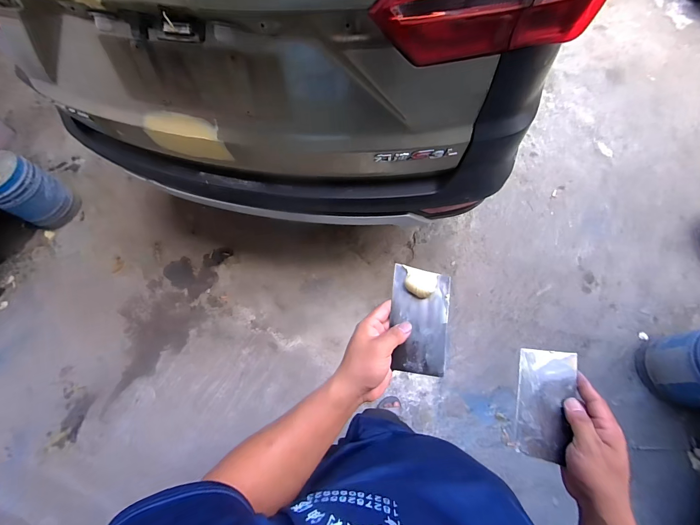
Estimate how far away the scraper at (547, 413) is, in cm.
40.7
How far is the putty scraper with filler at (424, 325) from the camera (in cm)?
41.2
